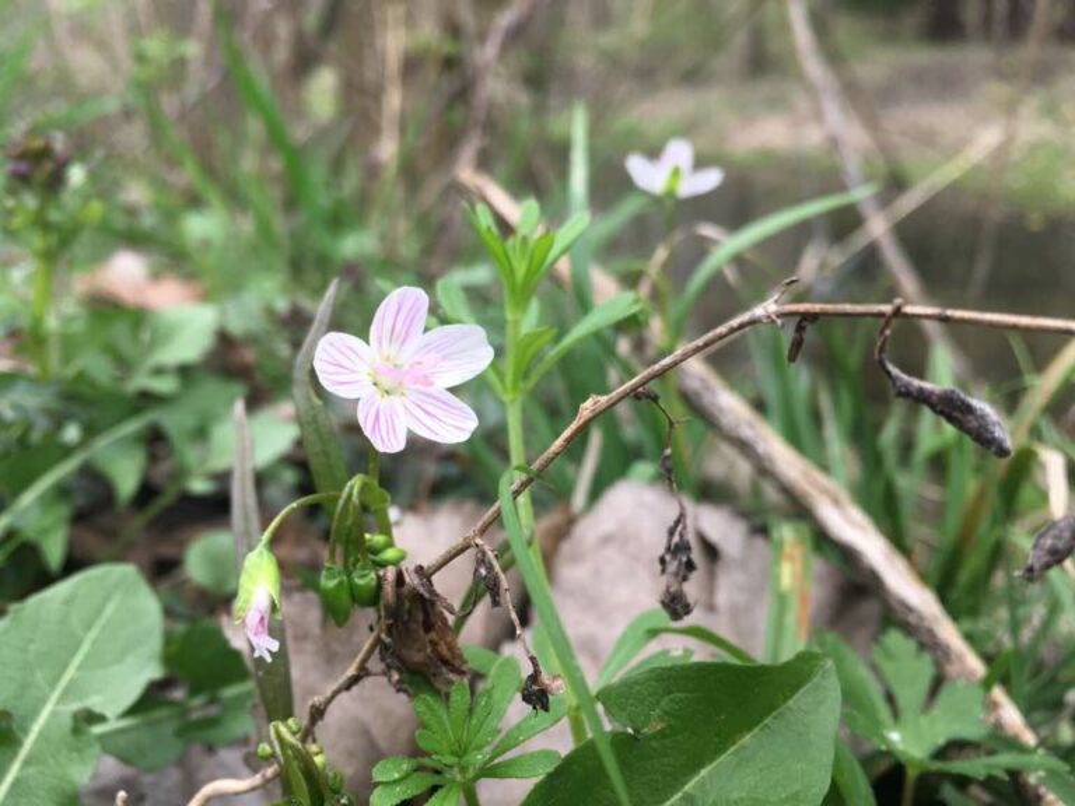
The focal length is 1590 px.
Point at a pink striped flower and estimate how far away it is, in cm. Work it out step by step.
Pixel: (405, 372)
Edge pixels: (314, 354), (480, 372)
Span in the image = sqrt((480 - 314)^2 + (372 - 354)^2) = 167 px
Physical span: about 1.5 cm
Depth = focal length * physical span / span in the image = 1590 * 1.5 / 167 = 14.3 cm
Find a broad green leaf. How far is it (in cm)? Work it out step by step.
Pixel: (314, 406)
Edge pixels: (328, 510), (331, 283)
Span in the image = sqrt((331 - 328)^2 + (510 - 283)^2) = 227 px
Physical span: about 2.2 cm
Depth = focal length * physical span / span in the image = 1590 * 2.2 / 227 = 15.4 cm
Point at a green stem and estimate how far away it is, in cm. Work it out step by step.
Pixel: (518, 434)
Edge pixels: (507, 314), (543, 577)
Span in the image = sqrt((543 - 507)^2 + (577 - 314)^2) = 265 px
Physical span: about 2.6 cm
Depth = focal length * physical span / span in the image = 1590 * 2.6 / 265 = 15.6 cm
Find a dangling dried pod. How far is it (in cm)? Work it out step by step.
Pixel: (945, 399)
Edge pixels: (878, 343), (1011, 454)
Span in the image = sqrt((1011 - 878)^2 + (454 - 343)^2) = 173 px
Physical span: about 1.5 cm
Depth = focal length * physical span / span in the image = 1590 * 1.5 / 173 = 13.8 cm
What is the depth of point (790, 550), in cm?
20.2
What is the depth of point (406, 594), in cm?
13.9
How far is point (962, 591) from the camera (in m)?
0.213
